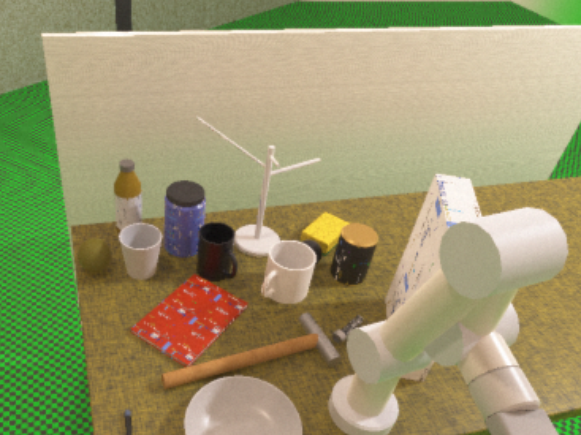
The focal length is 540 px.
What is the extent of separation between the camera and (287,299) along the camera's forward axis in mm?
1047

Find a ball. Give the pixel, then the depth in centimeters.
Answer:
[94,255], 99.3 centimeters

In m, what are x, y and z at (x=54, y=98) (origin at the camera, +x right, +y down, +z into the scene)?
(-0.523, -0.265, 1.166)

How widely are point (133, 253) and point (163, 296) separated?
0.335ft

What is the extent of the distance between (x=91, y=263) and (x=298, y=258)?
41.0 cm

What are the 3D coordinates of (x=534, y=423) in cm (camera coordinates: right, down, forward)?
(26.7, 22.9, 62.2)

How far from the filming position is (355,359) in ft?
2.575

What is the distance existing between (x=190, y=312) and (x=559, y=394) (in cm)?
66.1

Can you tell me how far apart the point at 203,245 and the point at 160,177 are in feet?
1.415

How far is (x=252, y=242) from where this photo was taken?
1.168m

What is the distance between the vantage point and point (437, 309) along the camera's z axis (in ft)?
2.113

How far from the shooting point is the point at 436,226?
2.881ft

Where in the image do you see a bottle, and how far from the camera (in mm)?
[127,196], 1078 mm

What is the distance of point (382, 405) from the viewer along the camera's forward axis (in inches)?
32.34

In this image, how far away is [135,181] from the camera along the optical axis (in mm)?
1079

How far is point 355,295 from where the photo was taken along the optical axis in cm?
110.8

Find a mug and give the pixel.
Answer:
(288, 280)
